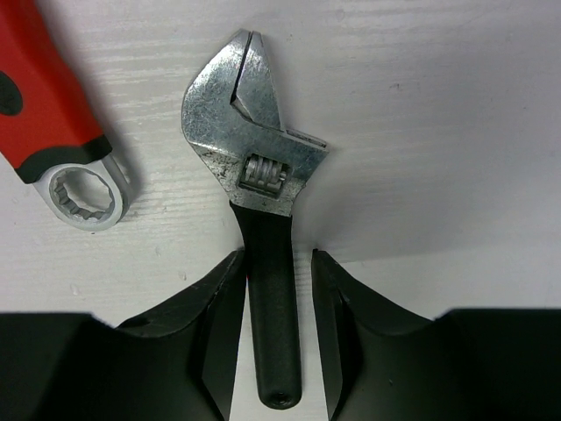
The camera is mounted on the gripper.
Please tell me the depth of the red-handled adjustable wrench at 51,133 as seen from the camera. Approx. 10.9 cm.
How far forward of the tool tip is the silver adjustable wrench at 261,161, along the tool axis? Approx. 0.9 cm.
In this wrist-cam shot, is the red-handled adjustable wrench at 51,133 on the left or the right side of the fingers? Left.
How far to the side of the end effector does the silver adjustable wrench at 261,161 lie? Left by 0.6 cm.
What is the distance that the fingertips are from the black handle at 266,231? Approx. 2.0 cm.
